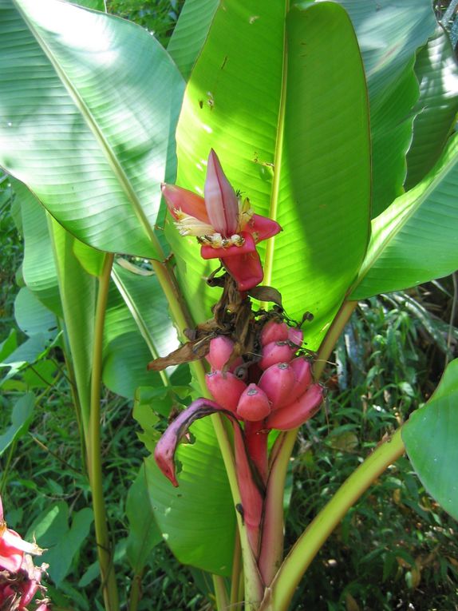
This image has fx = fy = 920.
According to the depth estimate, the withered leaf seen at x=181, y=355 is 83.8 cm from the camera.
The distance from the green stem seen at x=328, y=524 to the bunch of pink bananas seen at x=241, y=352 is 19.2 cm.
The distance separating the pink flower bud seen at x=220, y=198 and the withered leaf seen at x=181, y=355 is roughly 15.3 cm.
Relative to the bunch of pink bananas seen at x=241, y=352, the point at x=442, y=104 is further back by 32.2 cm.
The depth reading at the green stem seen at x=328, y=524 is 87.1 cm.
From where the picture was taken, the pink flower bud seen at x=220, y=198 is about 77.4 cm away.
